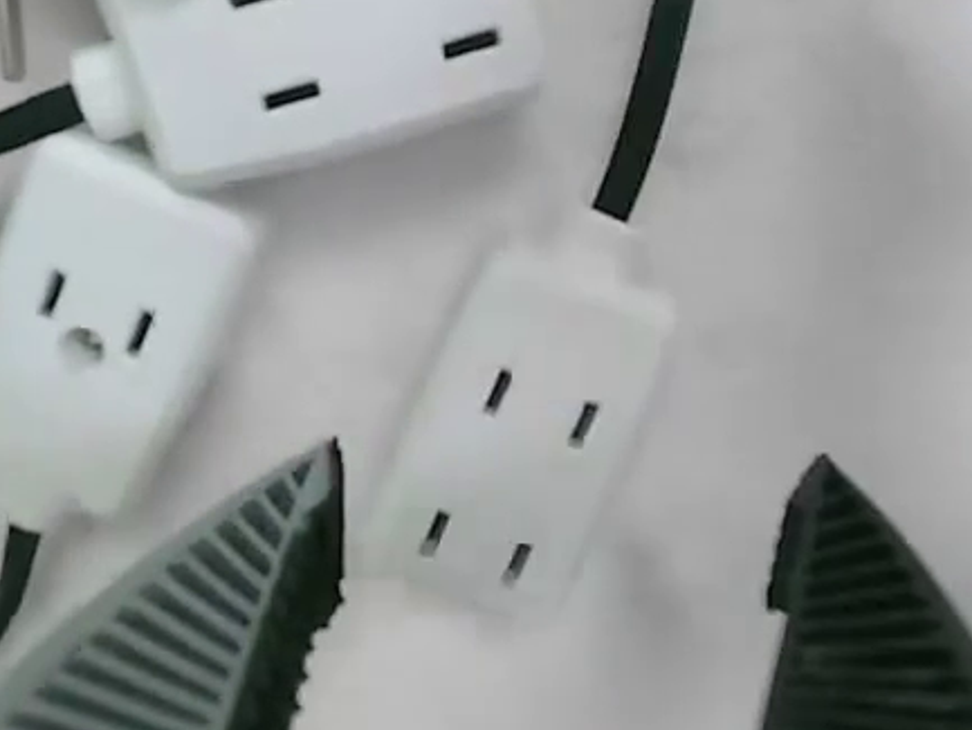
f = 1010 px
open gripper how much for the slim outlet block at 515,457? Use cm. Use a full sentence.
Edge to edge, the slim outlet block at 515,457 spans 3.3 cm.
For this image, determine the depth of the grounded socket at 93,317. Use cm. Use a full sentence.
From the lens, the grounded socket at 93,317 is about 14.0 cm away.
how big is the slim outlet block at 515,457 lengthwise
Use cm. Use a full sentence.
Measured along its longest side, the slim outlet block at 515,457 is about 6.5 cm.
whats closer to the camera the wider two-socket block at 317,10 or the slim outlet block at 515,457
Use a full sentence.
Of the wider two-socket block at 317,10 and the slim outlet block at 515,457, the shallower in depth is the wider two-socket block.
